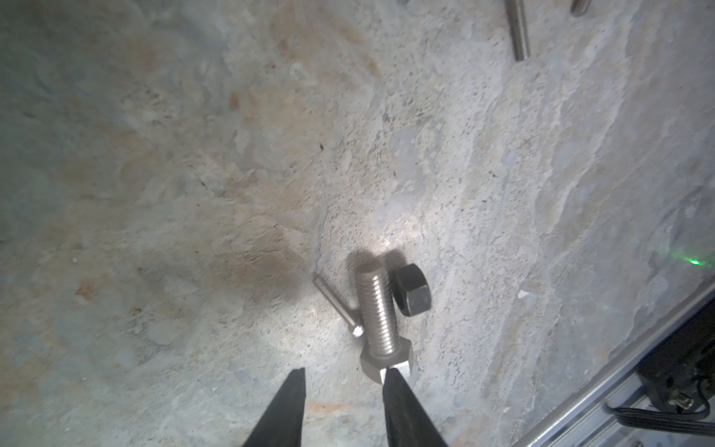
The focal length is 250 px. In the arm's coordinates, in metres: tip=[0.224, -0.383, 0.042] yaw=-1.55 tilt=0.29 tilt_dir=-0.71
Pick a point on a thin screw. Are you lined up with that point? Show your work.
Thin screw: pixel (353, 322)
Spot straight below the gripper: (330, 327)
Gap right in the image ≈ 0.011 m
Gap up in the image ≈ 0.003 m
Image right, in the arm's axes = (cos(yaw), sin(yaw)) = (cos(-1.55), sin(-1.55)) = (0.021, -1.000)
Image up, in the arm's axes = (-sin(yaw), cos(yaw)) = (1.000, 0.021)
Move = gap right · image right + gap up · image up = 0.011 · (0.021, -1.000) + 0.003 · (1.000, 0.021) = (0.003, -0.011) m
Goal = tip + move = (0.224, -0.383) + (0.003, -0.011) = (0.227, -0.394) m
Distance to move = √(0.003² + (-0.011)²) = 0.011 m
Lined up (within 0.02 m)? 0.011 < 0.02, so yes
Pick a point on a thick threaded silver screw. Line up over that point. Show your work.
Thick threaded silver screw: pixel (371, 275)
Spot straight below the gripper: (330, 327)
Gap right in the image ≈ 0.017 m
Gap up in the image ≈ 0.028 m
Image right, in the arm's axes = (cos(yaw), sin(yaw)) = (cos(-1.55), sin(-1.55)) = (0.021, -1.000)
Image up, in the arm's axes = (-sin(yaw), cos(yaw)) = (1.000, 0.021)
Move = gap right · image right + gap up · image up = 0.017 · (0.021, -1.000) + 0.028 · (1.000, 0.021) = (0.028, -0.016) m
Goal = tip + move = (0.224, -0.383) + (0.028, -0.016) = (0.252, -0.399) m
Distance to move = √(0.028² + (-0.016)²) = 0.032 m
Lined up already (within 0.02 m)? 0.032 ≥ 0.02, so no
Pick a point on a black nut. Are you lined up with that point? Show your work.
Black nut: pixel (410, 292)
Spot straight below the gripper: (330, 327)
Gap right in the image ≈ 0.033 m
Gap up in the image ≈ 0.022 m
Image right, in the arm's axes = (cos(yaw), sin(yaw)) = (cos(-1.55), sin(-1.55)) = (0.021, -1.000)
Image up, in the arm's axes = (-sin(yaw), cos(yaw)) = (1.000, 0.021)
Move = gap right · image right + gap up · image up = 0.033 · (0.021, -1.000) + 0.022 · (1.000, 0.021) = (0.023, -0.033) m
Goal = tip + move = (0.224, -0.383) + (0.023, -0.033) = (0.247, -0.416) m
Distance to move = √(0.023² + (-0.033)²) = 0.040 m
Lined up (within 0.02 m)? 0.040 ≥ 0.02, so no
